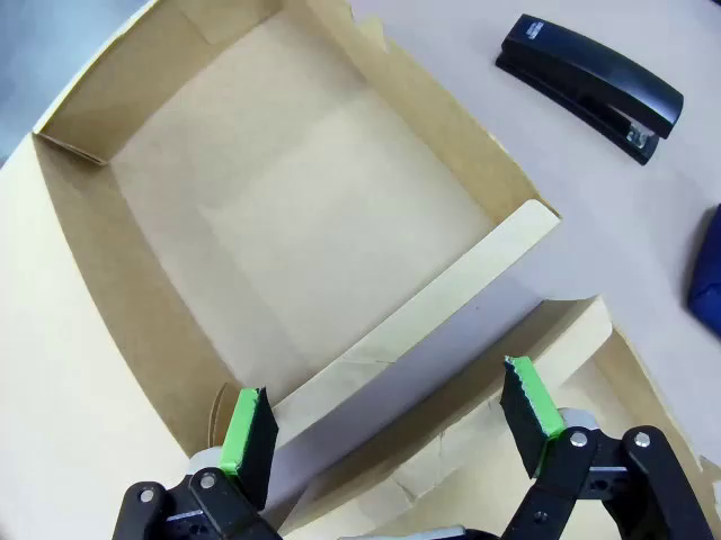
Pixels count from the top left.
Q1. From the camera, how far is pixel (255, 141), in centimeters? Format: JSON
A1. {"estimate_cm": 25.2}

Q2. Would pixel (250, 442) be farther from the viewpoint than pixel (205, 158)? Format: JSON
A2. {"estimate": false}

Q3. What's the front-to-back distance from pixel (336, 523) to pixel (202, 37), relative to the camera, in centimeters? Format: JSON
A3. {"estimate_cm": 9.2}

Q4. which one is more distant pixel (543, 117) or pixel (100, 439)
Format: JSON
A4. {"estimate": "pixel (543, 117)"}

